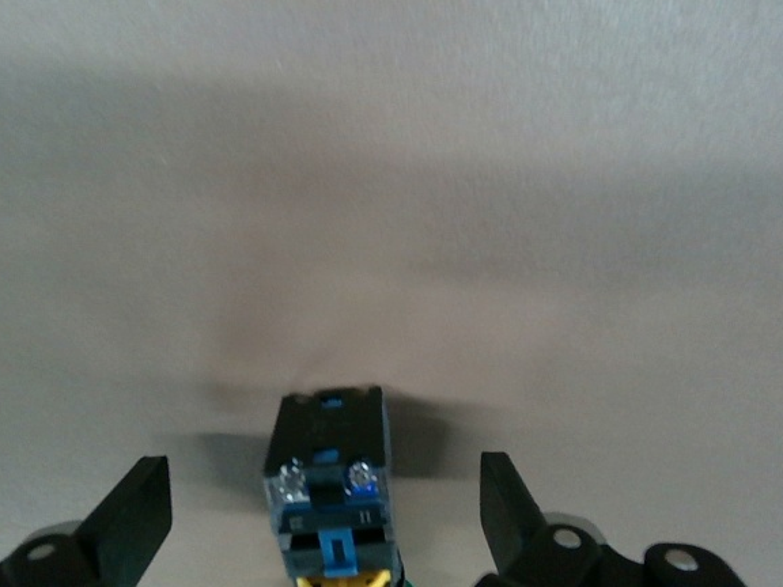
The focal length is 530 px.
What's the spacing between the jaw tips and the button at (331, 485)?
4.4 centimeters

